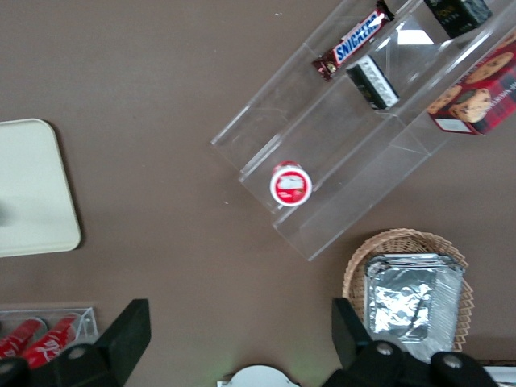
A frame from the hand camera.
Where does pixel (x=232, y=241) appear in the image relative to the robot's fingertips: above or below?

above

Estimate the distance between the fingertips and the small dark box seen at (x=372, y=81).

approximately 365 mm

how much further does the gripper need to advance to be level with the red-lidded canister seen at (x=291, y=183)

approximately 269 mm

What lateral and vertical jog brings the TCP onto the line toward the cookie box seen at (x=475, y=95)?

right 242 mm and up 137 mm

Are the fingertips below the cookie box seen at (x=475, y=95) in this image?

yes

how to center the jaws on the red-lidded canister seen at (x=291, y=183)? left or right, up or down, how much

right 48 mm and up 33 mm

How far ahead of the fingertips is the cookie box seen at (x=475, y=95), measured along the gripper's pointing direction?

approximately 201 mm

